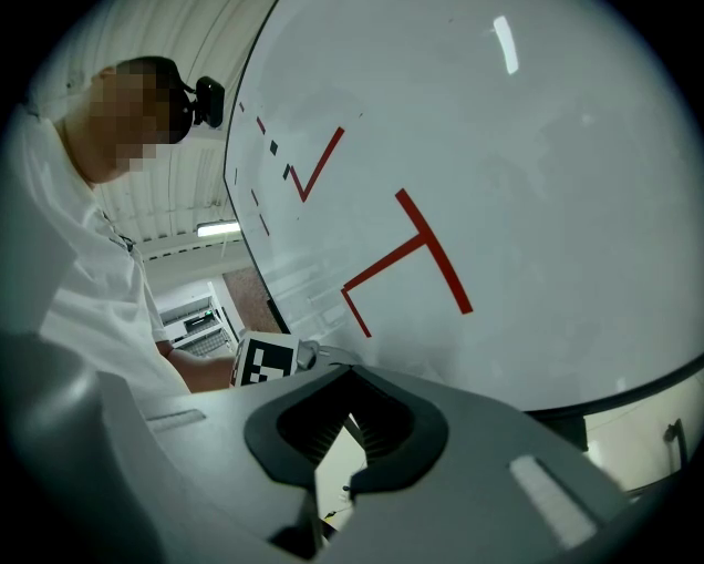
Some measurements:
- Compare the spot at (322, 359) with the spot at (478, 254): which one is closer to the camera?
- The spot at (478, 254), I think.
- How far is the spot at (478, 254) from the spot at (244, 181)?
- Around 55.8 cm, point to point.
- Hey, which is nearer the camera, the spot at (214, 218) or the spot at (244, 181)?
- The spot at (244, 181) is the nearer one.
